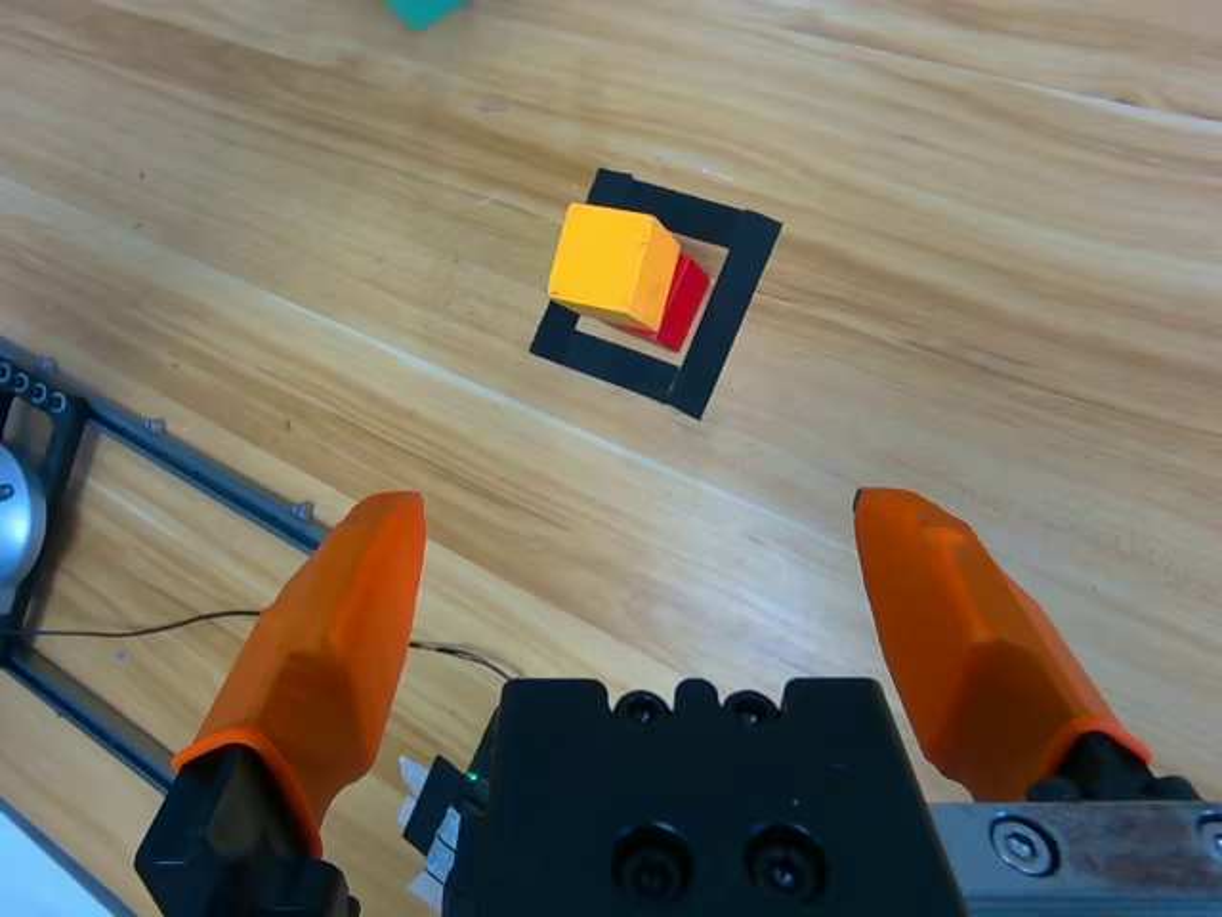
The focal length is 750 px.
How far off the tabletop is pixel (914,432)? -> approximately 0.000 m
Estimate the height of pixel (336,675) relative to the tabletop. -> approximately 0.283 m
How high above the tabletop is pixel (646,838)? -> approximately 0.298 m
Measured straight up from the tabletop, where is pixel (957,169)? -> approximately 0.000 m
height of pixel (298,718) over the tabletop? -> approximately 0.290 m
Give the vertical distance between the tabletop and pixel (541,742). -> approximately 0.294 m
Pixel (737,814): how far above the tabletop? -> approximately 0.295 m
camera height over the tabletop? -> approximately 0.364 m
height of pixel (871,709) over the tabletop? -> approximately 0.279 m
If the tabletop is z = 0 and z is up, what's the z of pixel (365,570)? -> approximately 0.272 m
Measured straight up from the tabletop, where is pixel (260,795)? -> approximately 0.299 m
